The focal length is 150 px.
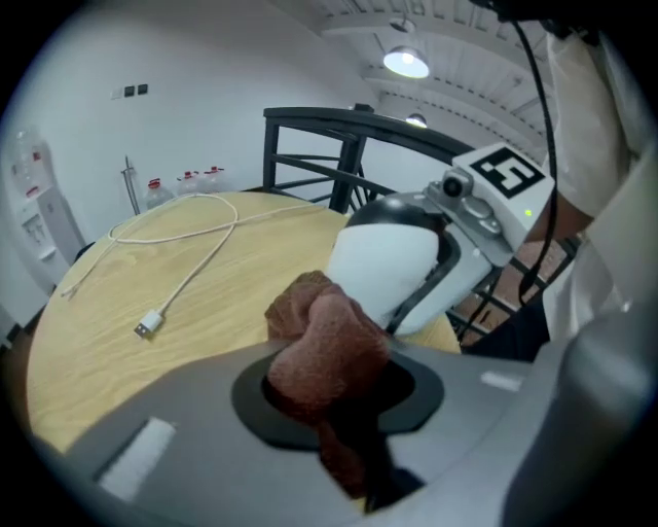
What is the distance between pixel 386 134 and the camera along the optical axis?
1.243 feet

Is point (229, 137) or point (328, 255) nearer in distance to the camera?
point (328, 255)

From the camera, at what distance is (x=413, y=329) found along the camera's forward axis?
0.094m

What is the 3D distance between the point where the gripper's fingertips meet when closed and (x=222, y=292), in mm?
119

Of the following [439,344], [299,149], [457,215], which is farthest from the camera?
[299,149]

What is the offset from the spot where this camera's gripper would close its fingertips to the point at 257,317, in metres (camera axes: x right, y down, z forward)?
(-0.073, -0.001, 0.016)

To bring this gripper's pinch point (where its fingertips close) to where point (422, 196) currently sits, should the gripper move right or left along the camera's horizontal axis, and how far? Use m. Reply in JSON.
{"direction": "right", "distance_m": 0.087}

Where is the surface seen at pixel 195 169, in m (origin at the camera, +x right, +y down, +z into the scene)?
(-1.326, -0.884, 1.119)

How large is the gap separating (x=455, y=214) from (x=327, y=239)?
179 mm

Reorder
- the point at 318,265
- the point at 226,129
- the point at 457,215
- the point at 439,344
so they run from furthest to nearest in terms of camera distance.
1. the point at 226,129
2. the point at 318,265
3. the point at 439,344
4. the point at 457,215

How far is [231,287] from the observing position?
0.466 ft

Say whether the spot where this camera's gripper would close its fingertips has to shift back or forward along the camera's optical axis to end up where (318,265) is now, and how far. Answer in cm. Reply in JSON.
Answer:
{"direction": "forward", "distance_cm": 8.8}

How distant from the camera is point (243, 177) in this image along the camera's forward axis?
5.426 ft

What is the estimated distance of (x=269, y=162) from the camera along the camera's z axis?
2.134 feet

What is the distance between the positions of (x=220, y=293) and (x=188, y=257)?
78 mm

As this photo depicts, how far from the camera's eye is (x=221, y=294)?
133mm

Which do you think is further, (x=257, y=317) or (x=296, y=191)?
(x=296, y=191)

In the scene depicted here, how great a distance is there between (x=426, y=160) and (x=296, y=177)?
3.229 meters

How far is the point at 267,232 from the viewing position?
0.229 metres

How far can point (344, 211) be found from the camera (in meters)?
1.687

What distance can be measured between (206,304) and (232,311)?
29 millimetres

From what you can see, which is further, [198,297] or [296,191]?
[296,191]

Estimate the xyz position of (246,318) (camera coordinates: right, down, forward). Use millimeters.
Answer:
(-74, 53, 122)

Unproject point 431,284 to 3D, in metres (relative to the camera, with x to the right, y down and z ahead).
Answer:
(0.071, 0.018, 0.098)

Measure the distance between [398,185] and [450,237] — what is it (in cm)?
430.5

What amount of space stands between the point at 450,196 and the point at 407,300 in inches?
3.83

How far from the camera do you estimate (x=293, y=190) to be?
7.457 feet
